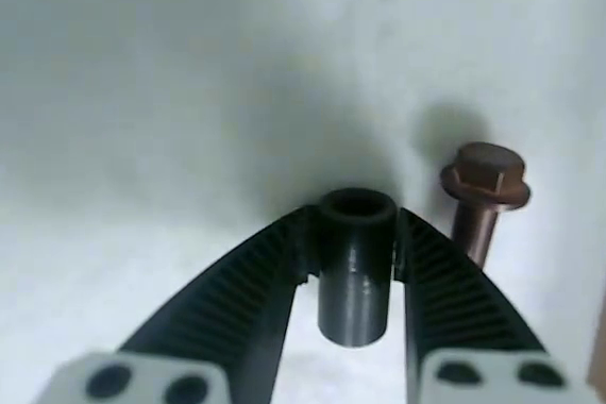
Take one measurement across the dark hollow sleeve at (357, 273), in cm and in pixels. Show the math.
True size ≈ 4.6 cm
Edges: (356, 347), (359, 188)
Apparent size = √((359 - 356)² + (347 - 188)²) = 159 px
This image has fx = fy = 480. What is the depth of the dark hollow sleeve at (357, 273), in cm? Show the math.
Distance from the camera = focal length × true size / apparent size = 480 × 4.6 / 159 = 13.9 cm
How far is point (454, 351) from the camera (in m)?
0.082
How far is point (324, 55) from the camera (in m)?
0.125
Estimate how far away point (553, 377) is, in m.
0.077
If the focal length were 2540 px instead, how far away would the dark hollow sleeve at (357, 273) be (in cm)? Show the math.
Distance from the camera = focal length × true size / apparent size = 2540 × 4.6 / 159 = 73.5 cm
